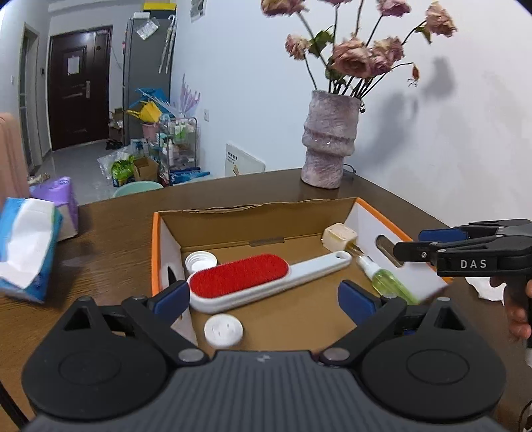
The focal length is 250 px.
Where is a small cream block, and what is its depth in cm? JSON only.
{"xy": [336, 236], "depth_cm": 37.2}
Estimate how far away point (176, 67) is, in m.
2.140
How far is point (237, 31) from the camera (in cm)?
115.2
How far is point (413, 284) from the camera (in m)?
0.290
